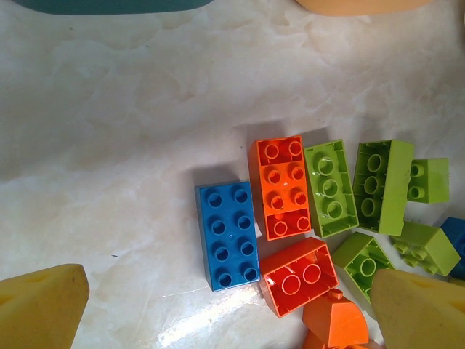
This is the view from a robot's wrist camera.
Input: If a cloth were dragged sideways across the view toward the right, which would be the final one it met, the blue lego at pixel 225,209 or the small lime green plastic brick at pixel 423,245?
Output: the small lime green plastic brick
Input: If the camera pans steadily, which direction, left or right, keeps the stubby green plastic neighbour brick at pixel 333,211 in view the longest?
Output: right
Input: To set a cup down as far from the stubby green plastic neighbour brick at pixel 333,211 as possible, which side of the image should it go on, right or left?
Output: left
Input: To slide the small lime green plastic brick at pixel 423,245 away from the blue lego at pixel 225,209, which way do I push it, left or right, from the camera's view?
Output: right
